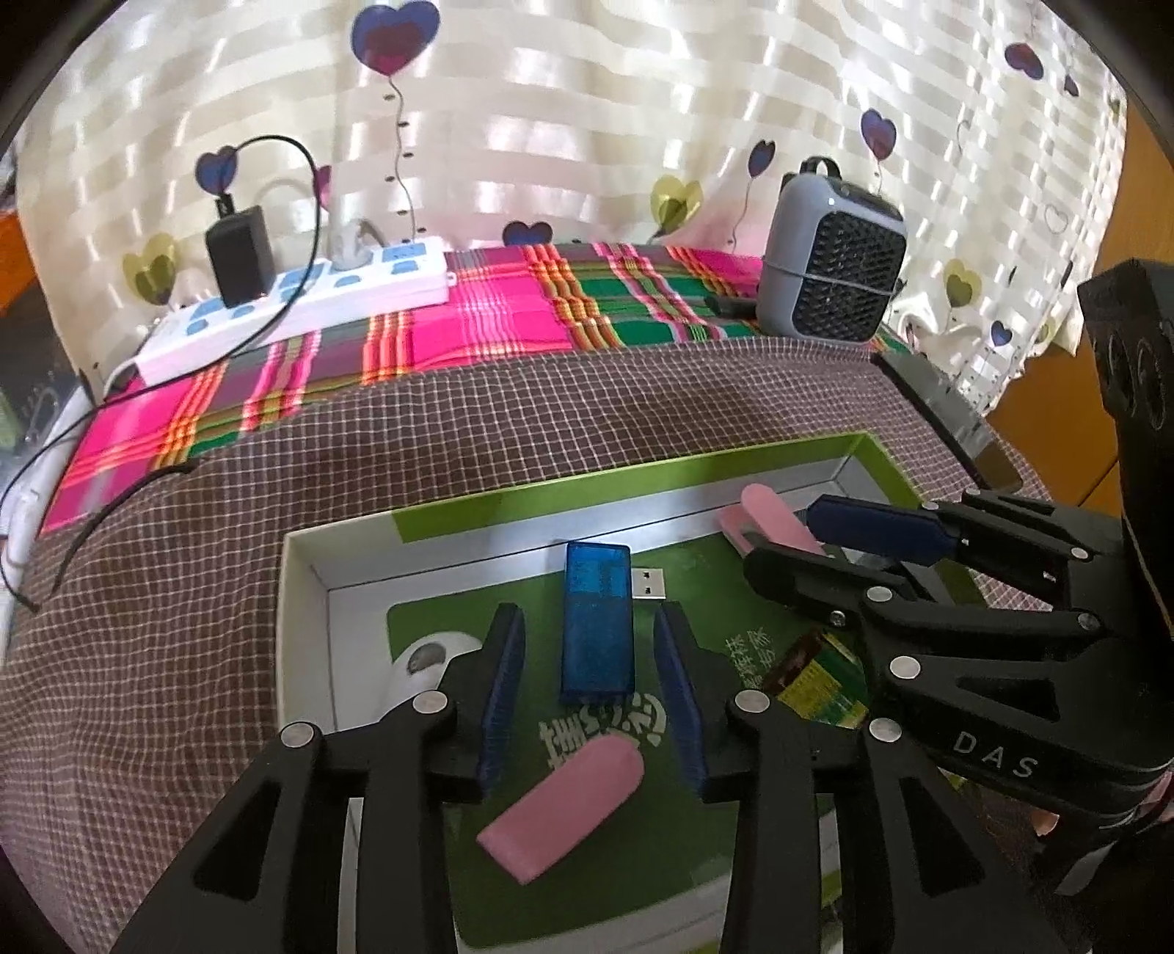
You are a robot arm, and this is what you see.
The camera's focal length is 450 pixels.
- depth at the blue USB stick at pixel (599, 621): 13.3 centimeters
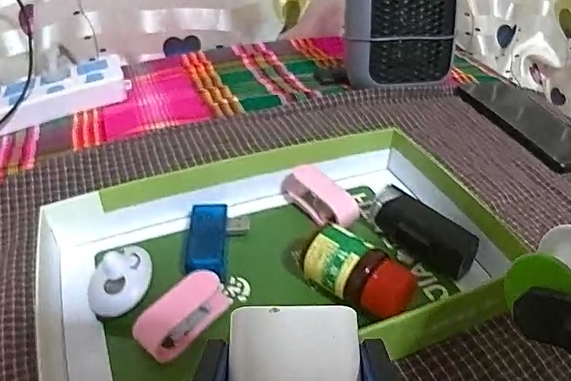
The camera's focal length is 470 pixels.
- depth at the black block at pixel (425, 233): 24.8 centimeters
